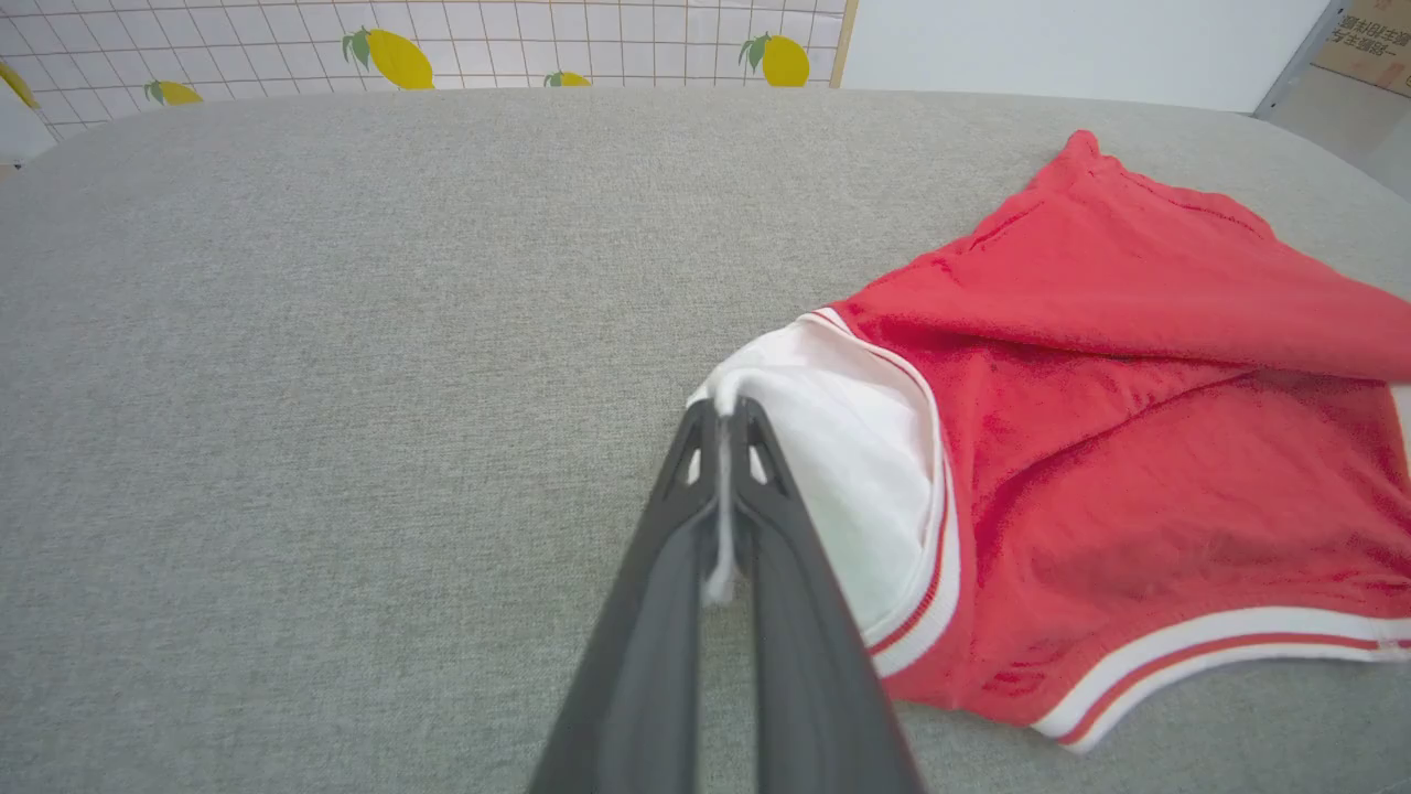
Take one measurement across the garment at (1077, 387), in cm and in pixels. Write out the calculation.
Actual size ≈ 19.9 cm
Opposite edges: (975, 229), (1252, 658)
Apparent size = √((1252 - 975)² + (658 - 229)²) = 511 px
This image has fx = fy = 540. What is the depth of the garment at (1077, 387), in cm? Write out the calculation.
Distance = focal length · actual size / apparent size = 540 · 19.9 / 511 = 21.0 cm
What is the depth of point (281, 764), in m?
0.13
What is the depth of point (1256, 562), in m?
0.17
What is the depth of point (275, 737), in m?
0.14
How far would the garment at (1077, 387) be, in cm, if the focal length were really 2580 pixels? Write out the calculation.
Distance = focal length · actual size / apparent size = 2580 · 19.9 / 511 = 100.5 cm
